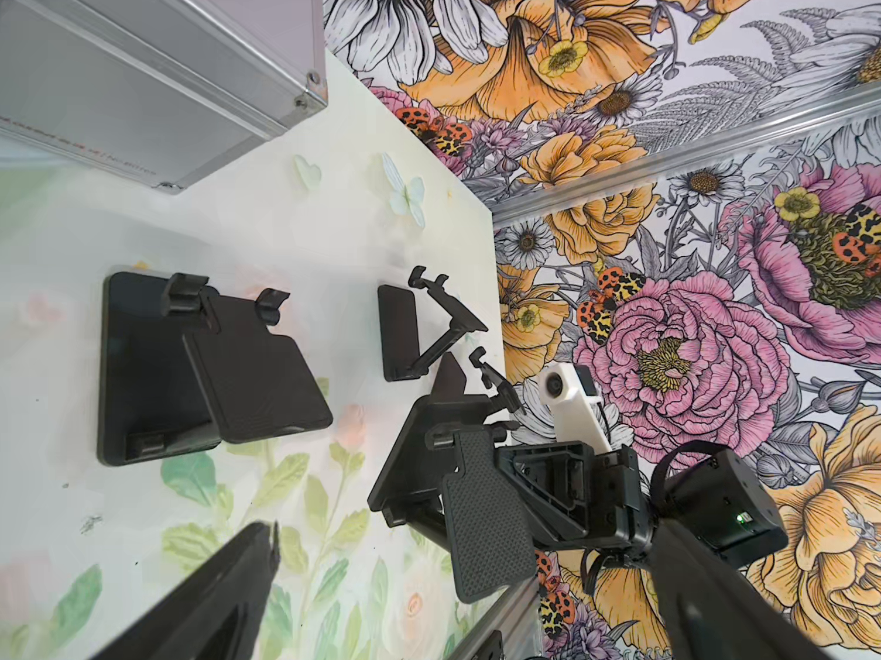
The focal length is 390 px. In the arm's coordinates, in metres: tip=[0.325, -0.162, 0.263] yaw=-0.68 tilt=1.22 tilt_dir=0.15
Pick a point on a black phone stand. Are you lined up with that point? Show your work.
Black phone stand: pixel (203, 380)
Going straight down, the gripper lands at: (45, 495)
Error right in the image ≈ 0.019 m
Error up in the image ≈ 0.054 m
Image right, in the arm's axes = (cos(yaw), sin(yaw)) = (cos(-0.68), sin(-0.68)) = (0.778, -0.629)
Image up, in the arm's axes = (-sin(yaw), cos(yaw)) = (0.629, 0.778)
Move = error right × image right + error up × image up = 0.019 × (0.778, -0.629) + 0.054 × (0.629, 0.778) = (0.049, 0.030) m
Goal = tip + move = (0.325, -0.162) + (0.049, 0.030) = (0.374, -0.132) m
Distance to move = √(0.049² + 0.030²) = 0.057 m
Lined up (within 0.02 m)? 0.057 ≥ 0.02, so no
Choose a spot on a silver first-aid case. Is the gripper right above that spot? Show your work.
Silver first-aid case: pixel (148, 79)
Going straight down, the gripper lands at: (45, 495)
Error right in the image ≈ -0.035 m, after correcting for the viewing angle (in raw pixels, the point is right of the landing spot)
Error up in the image ≈ 0.181 m
Image right, in the arm's axes = (cos(yaw), sin(yaw)) = (cos(-0.68), sin(-0.68)) = (0.778, -0.629)
Image up, in the arm's axes = (-sin(yaw), cos(yaw)) = (0.629, 0.778)
Move = error right × image right + error up × image up = -0.035 × (0.778, -0.629) + 0.181 × (0.629, 0.778) = (0.087, 0.163) m
Goal = tip + move = (0.325, -0.162) + (0.087, 0.163) = (0.412, 0.001) m
Distance to move = √(0.087² + 0.163²) = 0.185 m
Lined up (within 0.02 m)? 0.185 ≥ 0.02, so no
